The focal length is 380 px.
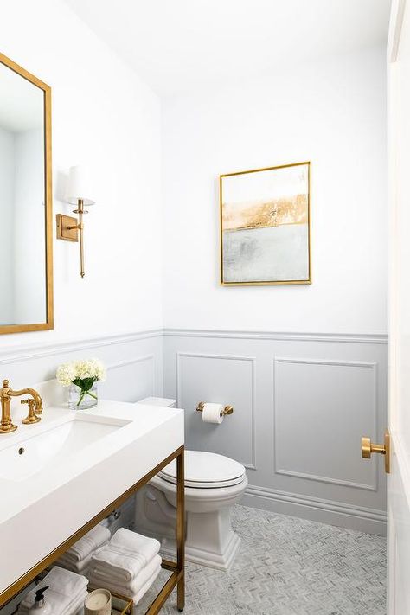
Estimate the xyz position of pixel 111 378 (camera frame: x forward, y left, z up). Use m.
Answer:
(2.03, 0.50, -0.38)

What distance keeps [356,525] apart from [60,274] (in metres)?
2.02

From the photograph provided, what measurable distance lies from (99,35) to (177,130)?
704 mm

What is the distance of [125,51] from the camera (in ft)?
6.78

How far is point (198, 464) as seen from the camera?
1938 millimetres

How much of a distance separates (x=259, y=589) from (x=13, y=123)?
2.18 meters

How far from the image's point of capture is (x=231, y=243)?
234cm

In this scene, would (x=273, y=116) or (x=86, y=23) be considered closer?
(x=86, y=23)

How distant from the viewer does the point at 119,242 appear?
212 centimetres

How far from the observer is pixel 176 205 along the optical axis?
2514mm

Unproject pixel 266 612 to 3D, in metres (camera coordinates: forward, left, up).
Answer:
(1.54, -0.25, -1.23)

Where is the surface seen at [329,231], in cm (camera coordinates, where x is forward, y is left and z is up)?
(212, -69, 42)

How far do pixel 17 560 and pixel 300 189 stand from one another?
80.4 inches

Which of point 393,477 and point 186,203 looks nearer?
point 393,477

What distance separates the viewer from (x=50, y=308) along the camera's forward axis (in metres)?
1.63

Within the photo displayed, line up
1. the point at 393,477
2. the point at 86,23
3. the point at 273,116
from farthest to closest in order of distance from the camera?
the point at 273,116 → the point at 86,23 → the point at 393,477

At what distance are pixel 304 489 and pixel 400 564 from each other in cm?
158

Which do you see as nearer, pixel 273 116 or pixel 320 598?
pixel 320 598

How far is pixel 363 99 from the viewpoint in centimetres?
203

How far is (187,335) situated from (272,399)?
0.66 metres

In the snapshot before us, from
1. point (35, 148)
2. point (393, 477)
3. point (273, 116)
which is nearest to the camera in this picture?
point (393, 477)

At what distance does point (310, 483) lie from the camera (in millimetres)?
2188

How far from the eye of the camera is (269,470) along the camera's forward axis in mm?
2291
